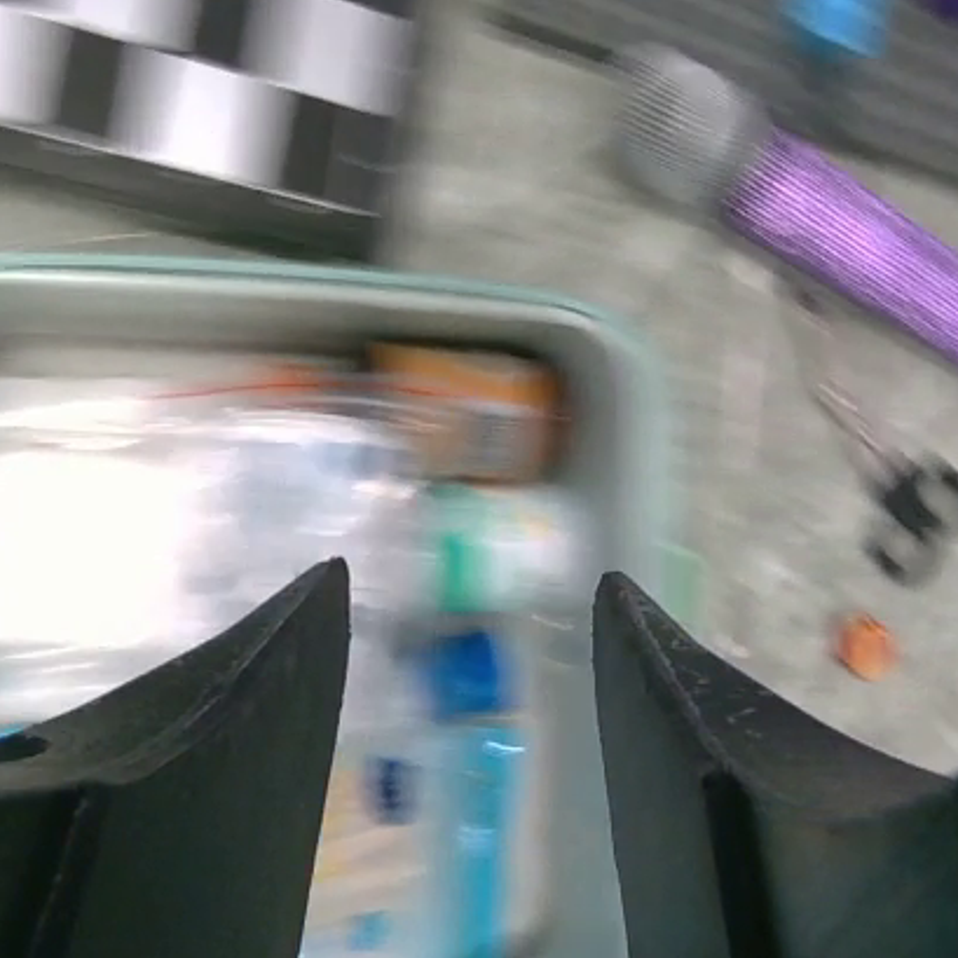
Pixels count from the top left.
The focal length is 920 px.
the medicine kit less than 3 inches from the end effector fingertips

no

